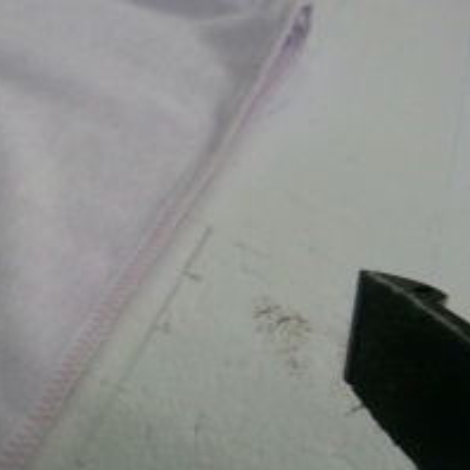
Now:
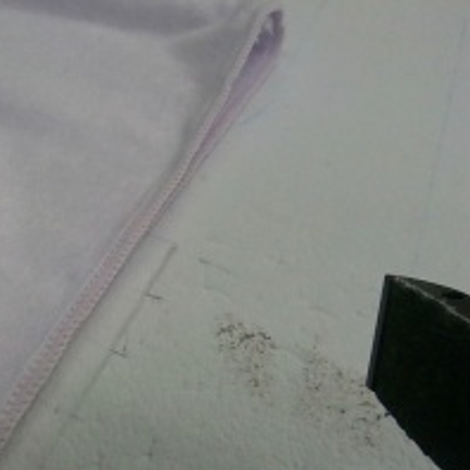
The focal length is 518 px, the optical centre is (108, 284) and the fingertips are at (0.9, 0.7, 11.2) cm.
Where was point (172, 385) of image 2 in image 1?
[214, 362]
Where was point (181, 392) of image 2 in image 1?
[223, 370]
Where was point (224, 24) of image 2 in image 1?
[255, 14]
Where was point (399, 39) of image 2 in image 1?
[415, 43]
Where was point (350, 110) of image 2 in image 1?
[372, 108]
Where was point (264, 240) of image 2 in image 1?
[296, 229]
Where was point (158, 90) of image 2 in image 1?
[188, 73]
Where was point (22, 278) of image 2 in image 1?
[64, 250]
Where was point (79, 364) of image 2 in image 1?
[123, 338]
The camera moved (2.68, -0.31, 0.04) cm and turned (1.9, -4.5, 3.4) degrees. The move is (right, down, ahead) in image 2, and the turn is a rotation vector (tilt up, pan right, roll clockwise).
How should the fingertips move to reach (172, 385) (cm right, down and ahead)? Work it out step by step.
In image 1: (214, 362)
Lens distortion: small
Corrected for the turn = (214, 362) rotated by (-1.9, 4.5, -3.4) degrees = (263, 374)
Disparity in x = 263 - 172 = 91 px
Pixels from centre = 263 - 108 = 155 px
Depth = (focal length * move right - pixels from centre * move ahead) / disparity = (518 * 2.68 - 155 * 0.04) / 91 = (1388.24 - 6.2) / 91 = 1382.04 / 91 = 15.2 cm
Right of the camera = (x - centre x) * depth / focal length = (172 - 108) * 15.2 / 518 = 1.9 cm
Down from the camera = (y - centre y) * depth / focal length = (385 - 284) * 15.2 / 518 = 3.0 cm
Offset = (right, down, depth) - fingertips = (1.9, 3.0, 15.2) - (0.9, 0.7, 11.2) = (1.0, 2.3, 4.0) cm
Would closing now pinch that exact spot? no
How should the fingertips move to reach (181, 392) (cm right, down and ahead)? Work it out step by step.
In image 1: (223, 370)
Lens distortion: small
Corrected for the turn = (223, 370) rotated by (-1.9, 4.5, -3.4) degrees = (273, 381)
Disparity in x = 273 - 181 = 92 px
Pixels from centre = 273 - 108 = 165 px
Depth = (focal length * move right - pixels from centre * move ahead) / disparity = (518 * 2.68 - 165 * 0.04) / 92 = (1388.24 - 6.6) / 92 = 1381.64 / 92 = 15.0 cm
Right of the camera = (x - centre x) * depth / focal length = (181 - 108) * 15.0 / 518 = 2.1 cm
Down from the camera = (y - centre y) * depth / focal length = (392 - 284) * 15.0 / 518 = 3.1 cm
Offset = (right, down, depth) - fingertips = (2.1, 3.1, 15.0) - (0.9, 0.7, 11.2) = (1.2, 2.4, 3.8) cm
Would closing now pinch that exact spot? no
